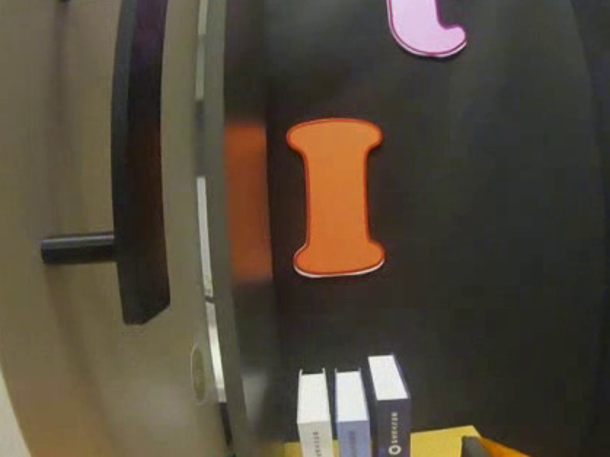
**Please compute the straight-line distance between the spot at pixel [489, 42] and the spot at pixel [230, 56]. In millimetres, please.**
I'd say 685mm.

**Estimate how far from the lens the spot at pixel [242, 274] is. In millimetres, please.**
396mm or so.

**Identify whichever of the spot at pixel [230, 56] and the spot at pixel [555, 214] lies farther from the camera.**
The more distant is the spot at pixel [555, 214].

